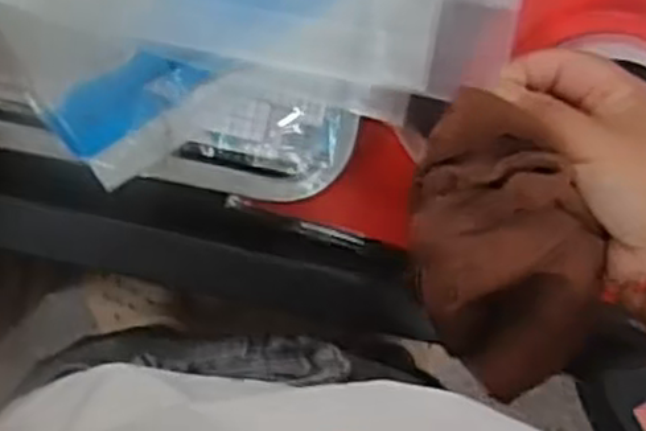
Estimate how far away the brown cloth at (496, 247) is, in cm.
43.8
